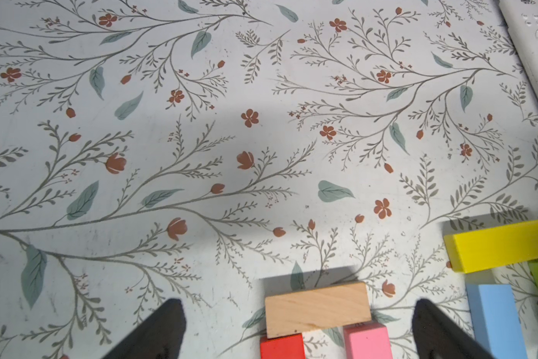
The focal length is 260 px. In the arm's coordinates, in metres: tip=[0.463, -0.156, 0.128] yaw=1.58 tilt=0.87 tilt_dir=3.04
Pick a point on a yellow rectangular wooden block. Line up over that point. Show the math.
Yellow rectangular wooden block: pixel (301, 311)
Where the gripper would land: (280, 294)
Gap right in the image ~ 0.015 m
Gap up in the image ~ -0.010 m
Image right, in the arm's axes = (cos(yaw), sin(yaw)) = (cos(1.58), sin(1.58)) = (-0.009, 1.000)
Image up, in the arm's axes = (-sin(yaw), cos(yaw)) = (-1.000, -0.009)
Move = gap right * image right + gap up * image up = 0.015 * (-0.009, 1.000) + (-0.010) * (-1.000, -0.009) = (0.010, 0.015) m
Goal = tip + move = (0.463, -0.156) + (0.010, 0.015) = (0.473, -0.141) m
Length of the move = sqrt(0.010**2 + 0.015**2) = 0.018 m
Lined up to begin with (within 0.02 m)? 0.018 < 0.02, so yes
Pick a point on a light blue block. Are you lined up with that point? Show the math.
Light blue block: pixel (498, 332)
Where the gripper would land: (280, 294)
Gap right in the image ~ 0.164 m
Gap up in the image ~ -0.026 m
Image right, in the arm's axes = (cos(yaw), sin(yaw)) = (cos(1.58), sin(1.58)) = (-0.009, 1.000)
Image up, in the arm's axes = (-sin(yaw), cos(yaw)) = (-1.000, -0.009)
Move = gap right * image right + gap up * image up = 0.164 * (-0.009, 1.000) + (-0.026) * (-1.000, -0.009) = (0.025, 0.164) m
Goal = tip + move = (0.463, -0.156) + (0.025, 0.164) = (0.488, 0.008) m
Length of the move = sqrt(0.025**2 + 0.164**2) = 0.166 m
Lined up (within 0.02 m)? 0.166 >= 0.02, so no
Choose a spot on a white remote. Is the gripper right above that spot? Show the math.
White remote: pixel (537, 32)
Where the gripper would land: (280, 294)
Gap right in the image ~ 0.288 m
Gap up in the image ~ 0.251 m
Image right, in the arm's axes = (cos(yaw), sin(yaw)) = (cos(1.58), sin(1.58)) = (-0.009, 1.000)
Image up, in the arm's axes = (-sin(yaw), cos(yaw)) = (-1.000, -0.009)
Move = gap right * image right + gap up * image up = 0.288 * (-0.009, 1.000) + 0.251 * (-1.000, -0.009) = (-0.254, 0.286) m
Goal = tip + move = (0.463, -0.156) + (-0.254, 0.286) = (0.209, 0.130) m
Length of the move = sqrt((-0.254)**2 + 0.286**2) = 0.383 m
Lined up (within 0.02 m)? 0.383 >= 0.02, so no
